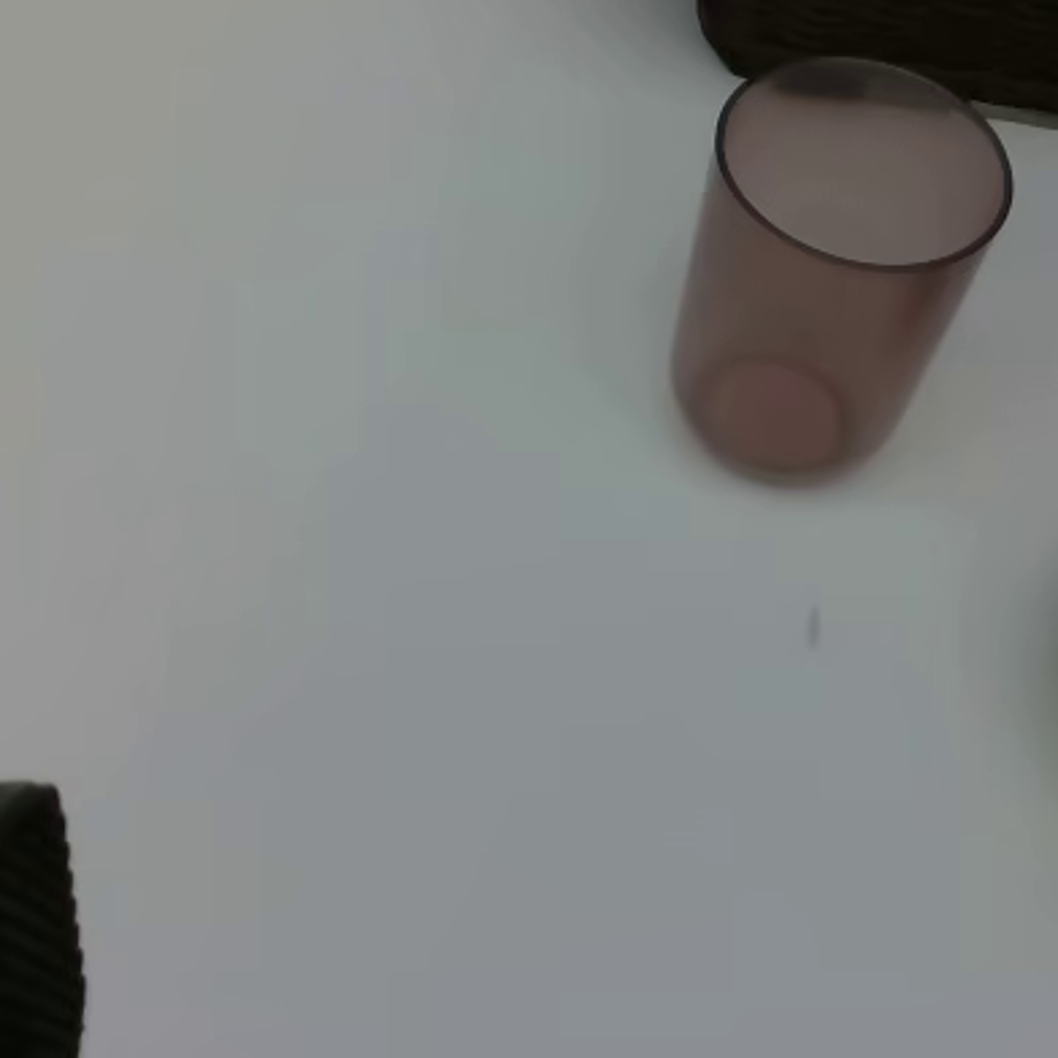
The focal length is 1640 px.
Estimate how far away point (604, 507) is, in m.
0.426
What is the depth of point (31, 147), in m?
0.477
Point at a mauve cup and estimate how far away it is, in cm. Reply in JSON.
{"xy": [859, 198], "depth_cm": 40.5}
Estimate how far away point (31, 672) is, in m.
0.382
